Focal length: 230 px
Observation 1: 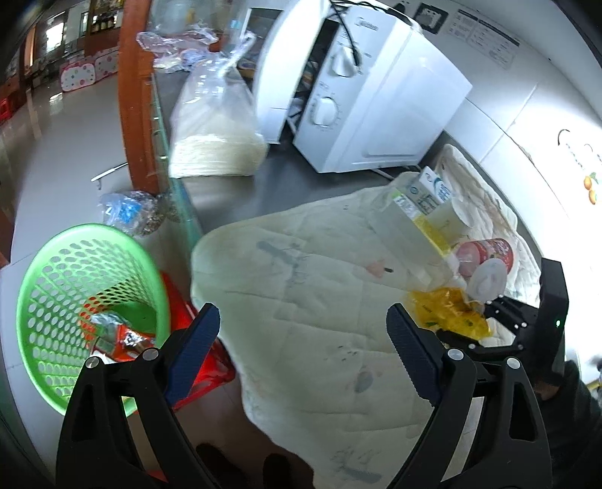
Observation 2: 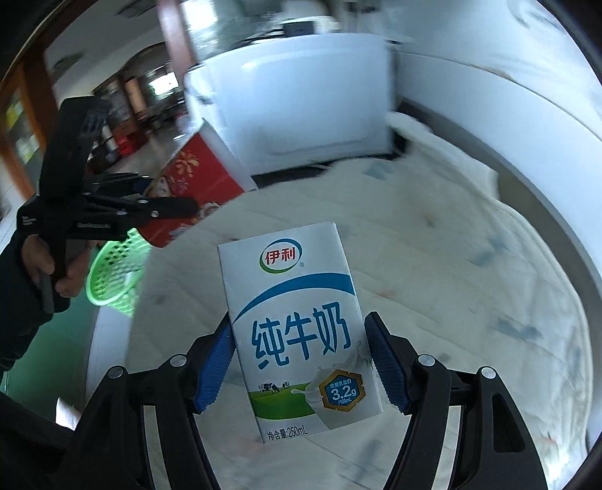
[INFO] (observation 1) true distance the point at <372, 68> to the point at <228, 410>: 40 in.
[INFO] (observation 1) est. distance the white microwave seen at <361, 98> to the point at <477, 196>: 13 in.
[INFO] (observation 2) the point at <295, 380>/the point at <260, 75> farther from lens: The point at <260, 75>.
